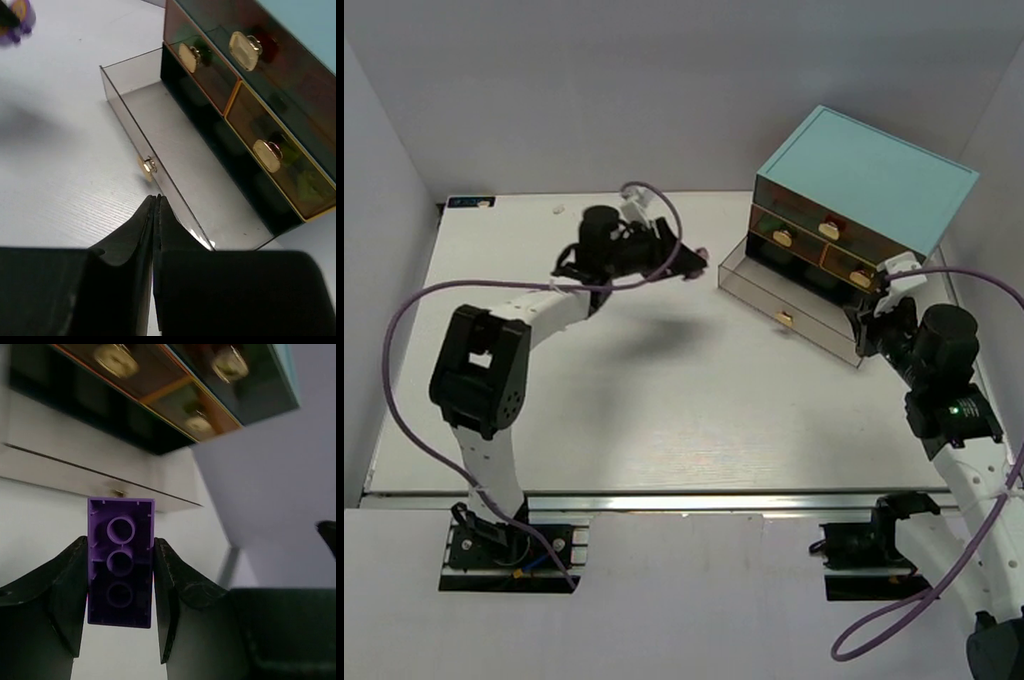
the purple brick at pixel <121, 560> from gripper fingertips (cm) ... 1.6
